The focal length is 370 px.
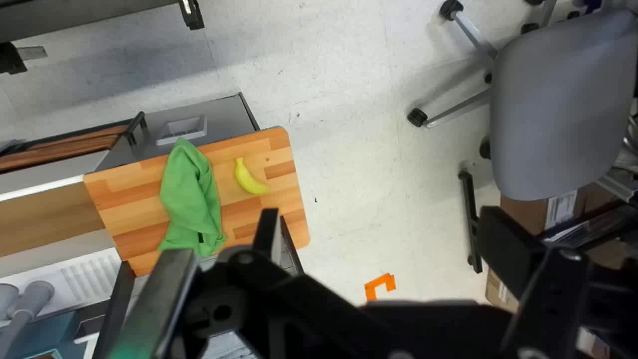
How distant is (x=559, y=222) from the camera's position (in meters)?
1.62

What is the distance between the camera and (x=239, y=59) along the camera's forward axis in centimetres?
117.3

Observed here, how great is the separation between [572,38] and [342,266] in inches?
44.82

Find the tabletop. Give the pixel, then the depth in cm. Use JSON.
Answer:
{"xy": [129, 214], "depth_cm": 71.7}

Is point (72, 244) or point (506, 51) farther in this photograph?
point (506, 51)

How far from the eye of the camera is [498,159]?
3.474ft

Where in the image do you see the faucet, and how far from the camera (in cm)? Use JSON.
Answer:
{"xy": [37, 297], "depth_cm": 69.3}

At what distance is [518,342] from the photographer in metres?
0.07

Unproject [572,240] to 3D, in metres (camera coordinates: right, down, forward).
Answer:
(1.138, 0.270, 1.645)

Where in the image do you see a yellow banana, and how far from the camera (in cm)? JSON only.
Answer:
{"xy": [248, 180], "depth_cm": 72.4}

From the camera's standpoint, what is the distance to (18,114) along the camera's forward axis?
3.569 feet

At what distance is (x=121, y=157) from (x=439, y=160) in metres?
1.18

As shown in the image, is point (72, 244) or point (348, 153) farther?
point (348, 153)

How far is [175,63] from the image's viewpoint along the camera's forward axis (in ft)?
3.72

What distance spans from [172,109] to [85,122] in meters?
0.27

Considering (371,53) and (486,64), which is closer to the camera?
(371,53)

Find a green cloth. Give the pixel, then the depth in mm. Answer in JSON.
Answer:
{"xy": [192, 204], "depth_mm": 695}

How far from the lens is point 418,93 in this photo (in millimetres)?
1369

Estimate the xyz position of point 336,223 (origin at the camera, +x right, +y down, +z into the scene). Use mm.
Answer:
(71, 177, 1508)

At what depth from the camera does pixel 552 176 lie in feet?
3.65

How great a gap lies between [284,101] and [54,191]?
2.374 ft
